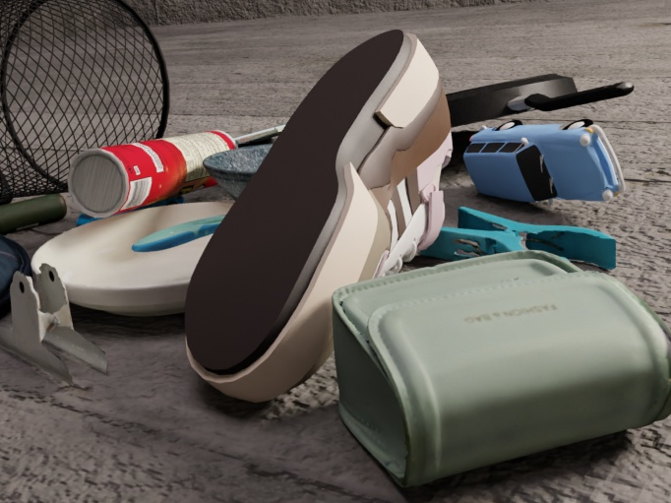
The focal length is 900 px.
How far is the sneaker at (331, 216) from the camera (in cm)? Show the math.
Edge pixels: (430, 53), (209, 385)
Real span across the view ~ 23.9 cm
Span in pixels = sqrt((430 - 209)**2 + (385 - 53)**2) = 399 px
Distance from the camera = focal length * real span / span in pixels = 900 * 23.9 / 399 = 53.9 cm
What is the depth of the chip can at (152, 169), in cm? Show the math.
Edge pixels: (68, 174), (236, 146)
Real span across the view ~ 14.0 cm
Span in pixels = sqrt((236 - 68)**2 + (174 - 146)**2) = 170 px
Distance from the camera = focal length * real span / span in pixels = 900 * 14.0 / 170 = 74.1 cm
